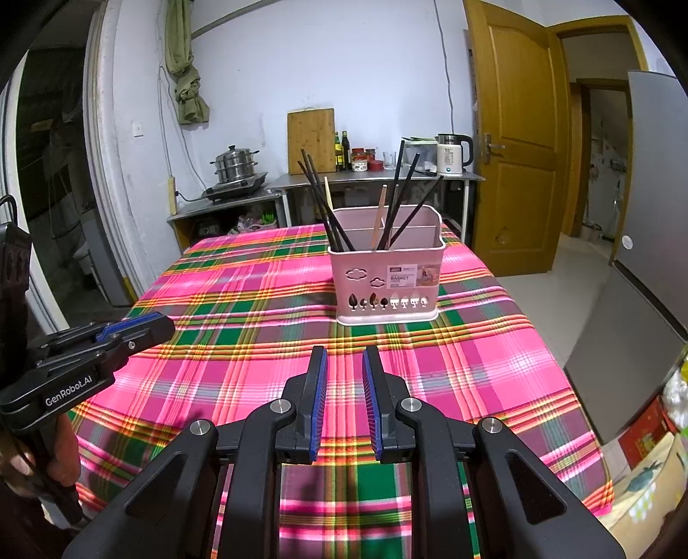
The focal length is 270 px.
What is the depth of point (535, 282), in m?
1.595
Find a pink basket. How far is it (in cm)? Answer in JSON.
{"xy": [378, 286], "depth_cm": 34.2}
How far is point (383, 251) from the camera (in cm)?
31.1
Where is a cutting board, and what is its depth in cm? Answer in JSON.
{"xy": [309, 129], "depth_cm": 148.2}
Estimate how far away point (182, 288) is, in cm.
50.7
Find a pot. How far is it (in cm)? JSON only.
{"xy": [235, 165], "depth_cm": 134.4}
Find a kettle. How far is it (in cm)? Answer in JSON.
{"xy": [452, 164], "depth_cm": 120.9}
